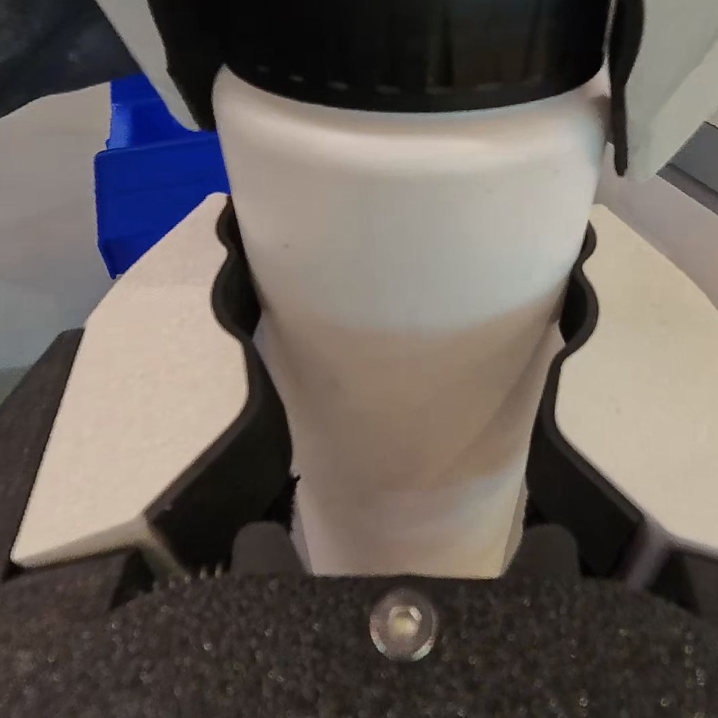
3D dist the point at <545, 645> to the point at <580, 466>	2.3 cm
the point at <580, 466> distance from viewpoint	6.9 cm
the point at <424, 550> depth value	14.7 cm
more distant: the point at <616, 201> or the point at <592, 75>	the point at <616, 201>
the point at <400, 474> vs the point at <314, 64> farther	the point at <400, 474>
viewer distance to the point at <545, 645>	5.3 cm
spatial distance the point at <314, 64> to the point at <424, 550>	12.0 cm
